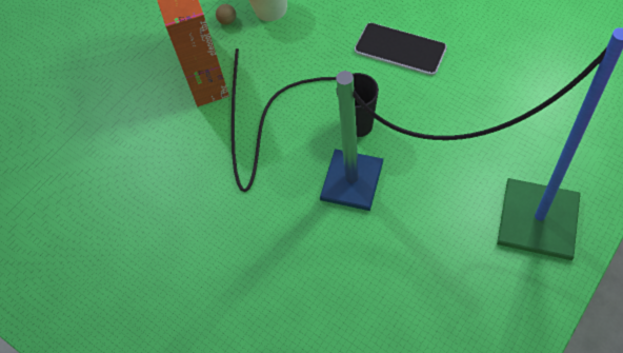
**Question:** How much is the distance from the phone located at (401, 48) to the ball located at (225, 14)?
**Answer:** About 1 ft.

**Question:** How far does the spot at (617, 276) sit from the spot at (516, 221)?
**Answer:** About 3 ft.

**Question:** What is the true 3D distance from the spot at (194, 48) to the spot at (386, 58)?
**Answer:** About 1 ft.

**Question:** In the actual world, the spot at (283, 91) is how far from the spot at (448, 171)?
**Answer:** About 1 ft.

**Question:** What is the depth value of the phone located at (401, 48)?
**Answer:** About 4 ft.

